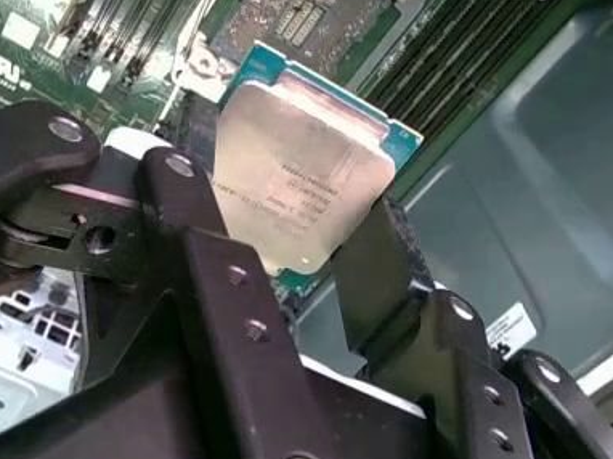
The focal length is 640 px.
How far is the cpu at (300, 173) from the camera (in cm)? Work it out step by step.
Real span ≈ 4.2 cm
Edge pixels: (215, 122), (365, 212)
Span in the image = √((365 − 215)² + (212 − 122)²) = 175 px
Depth = focal length × real span / span in the image = 640 × 4.2 / 175 = 15.4 cm
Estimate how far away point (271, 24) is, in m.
0.261
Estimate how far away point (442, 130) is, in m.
0.283
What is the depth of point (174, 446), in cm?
6.7
